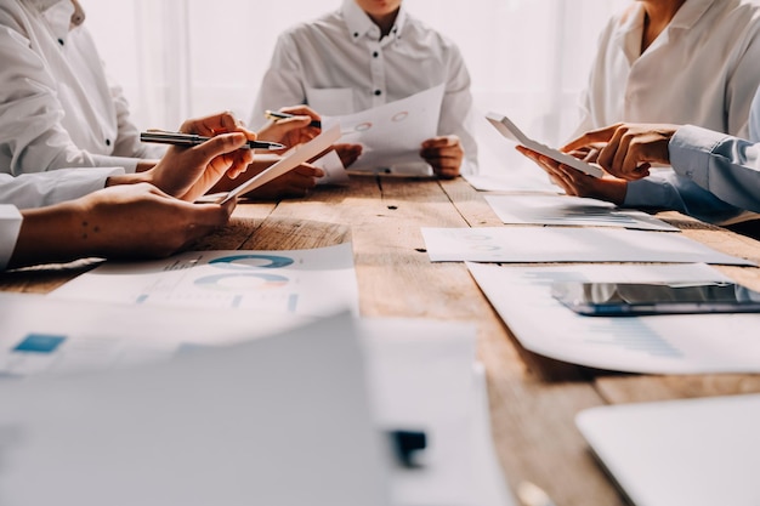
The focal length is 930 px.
The document with blue graph seen at (x=230, y=282) and the ballpoint pen seen at (x=199, y=140): which one is nearer to the camera?
Answer: document with blue graph
Kindly provide the distance between the document with blue graph seen at (x=230, y=282) and the paper with chart seen at (x=566, y=246). In mm, please. Number only.
Answer: 291
Please verify whether the lens is less than 300 mm from the point at (x=480, y=433). Write 1 for yes and 0 for no.
Answer: 0
I need to know: is the paper with chart seen at (x=566, y=246) over 350 mm from the camera? Write 1 for yes and 0 for no.
Answer: 1
